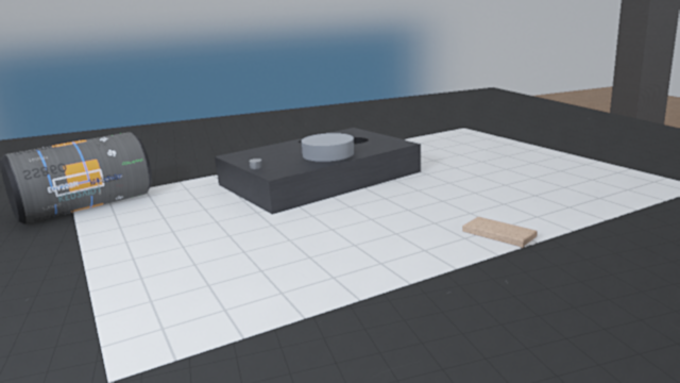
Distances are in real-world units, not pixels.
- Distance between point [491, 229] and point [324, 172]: 6.7 inches
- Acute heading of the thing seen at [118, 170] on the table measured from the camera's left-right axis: 38 degrees
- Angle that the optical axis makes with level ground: 19 degrees
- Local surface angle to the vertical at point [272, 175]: 89 degrees
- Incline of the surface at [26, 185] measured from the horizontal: 74 degrees
